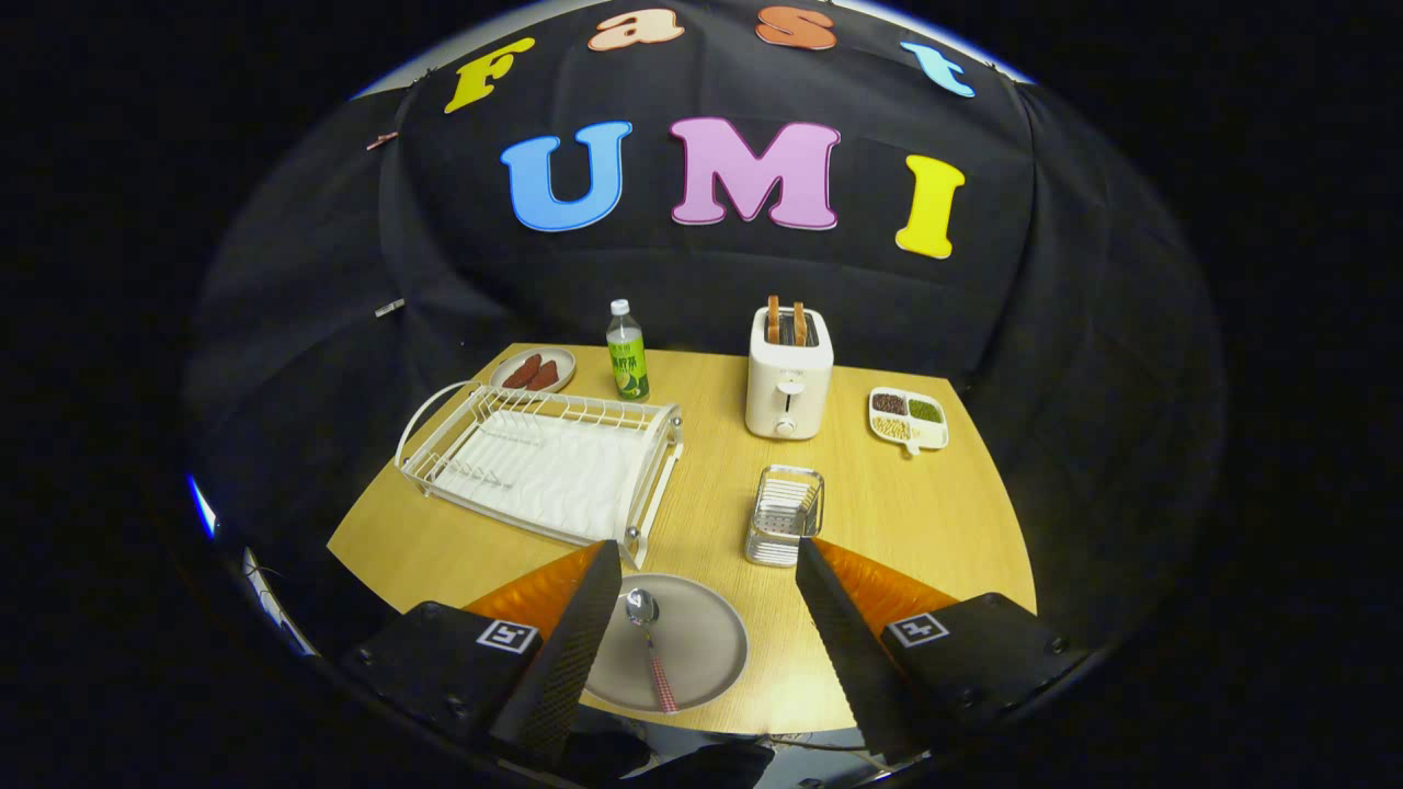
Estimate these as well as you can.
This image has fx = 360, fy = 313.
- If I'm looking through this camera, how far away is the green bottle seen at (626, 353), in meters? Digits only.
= 0.574
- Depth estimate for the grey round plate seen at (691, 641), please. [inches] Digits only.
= 11.6
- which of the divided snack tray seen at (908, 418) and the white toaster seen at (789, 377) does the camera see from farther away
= divided snack tray
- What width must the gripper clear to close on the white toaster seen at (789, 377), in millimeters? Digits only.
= 118
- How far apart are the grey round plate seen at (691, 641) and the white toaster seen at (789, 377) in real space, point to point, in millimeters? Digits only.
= 398
